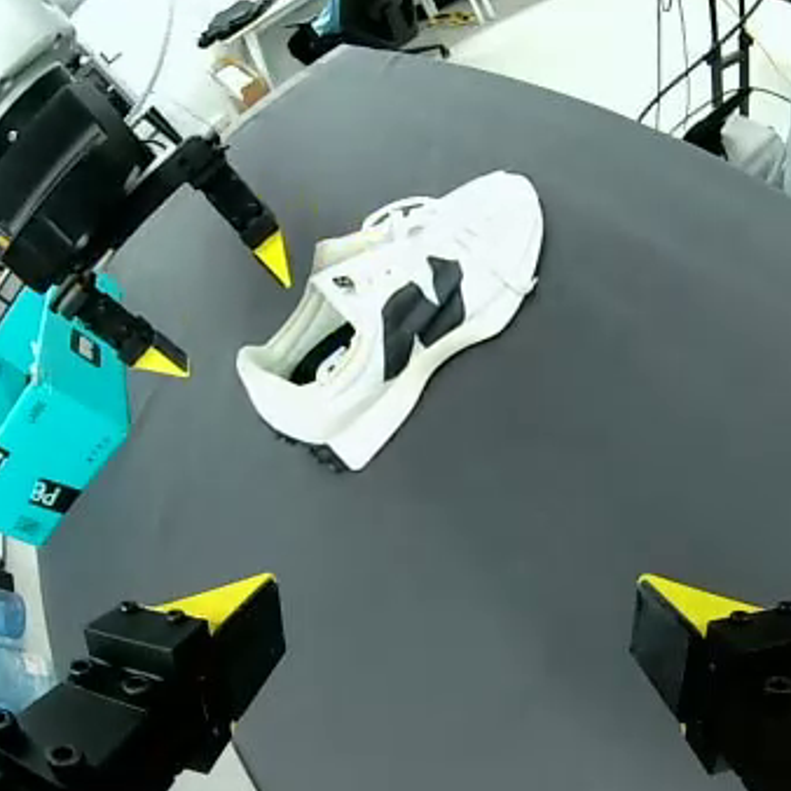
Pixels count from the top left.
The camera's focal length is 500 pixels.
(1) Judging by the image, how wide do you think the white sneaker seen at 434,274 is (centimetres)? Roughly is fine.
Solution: Roughly 12cm
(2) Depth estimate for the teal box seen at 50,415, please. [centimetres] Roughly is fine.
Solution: Roughly 43cm
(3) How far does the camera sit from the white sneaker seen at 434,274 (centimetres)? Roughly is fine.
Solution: Roughly 34cm
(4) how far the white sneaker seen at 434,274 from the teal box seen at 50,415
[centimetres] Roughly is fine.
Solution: Roughly 48cm
